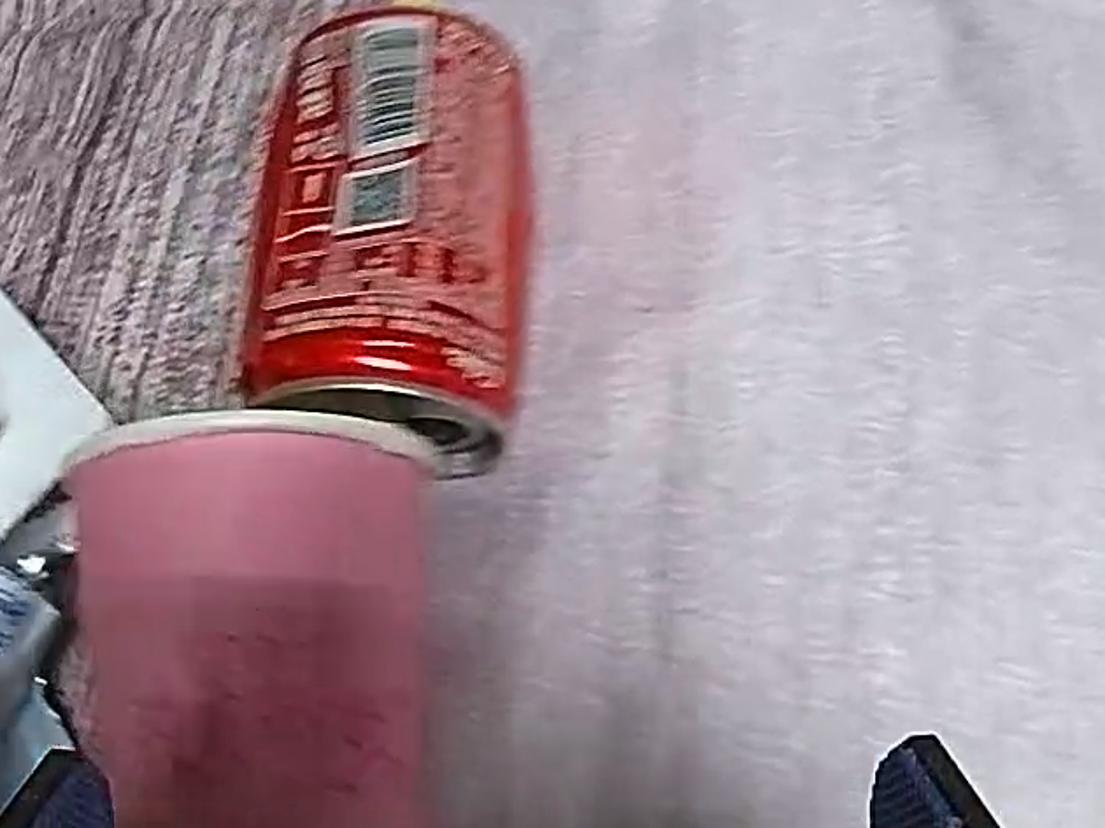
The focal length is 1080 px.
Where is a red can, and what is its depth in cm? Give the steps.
Location: (388, 220)
Opposite edges: (254, 218), (529, 247)
Span in the image = sqrt((529 - 254)^2 + (247 - 218)^2) = 277 px
Physical span: about 5.6 cm
Distance = focal length * physical span / span in the image = 1080 * 5.6 / 277 = 21.8 cm
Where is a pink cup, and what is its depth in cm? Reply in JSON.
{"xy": [256, 676], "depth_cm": 16.9}
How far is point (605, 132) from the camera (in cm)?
25.7
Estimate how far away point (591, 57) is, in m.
0.265
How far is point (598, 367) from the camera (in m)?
0.236
